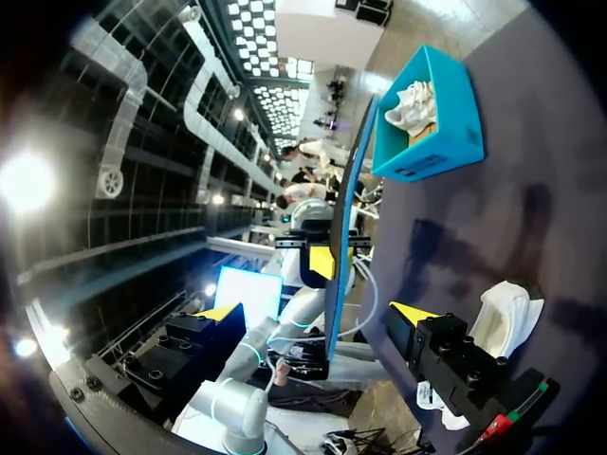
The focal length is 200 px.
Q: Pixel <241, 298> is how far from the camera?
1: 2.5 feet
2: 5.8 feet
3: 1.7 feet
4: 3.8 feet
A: 2
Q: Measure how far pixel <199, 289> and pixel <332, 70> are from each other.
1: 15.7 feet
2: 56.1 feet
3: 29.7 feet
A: 3
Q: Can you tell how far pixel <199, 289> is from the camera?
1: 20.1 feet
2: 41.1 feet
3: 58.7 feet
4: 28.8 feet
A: 1
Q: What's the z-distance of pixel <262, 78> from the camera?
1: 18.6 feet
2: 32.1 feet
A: 1
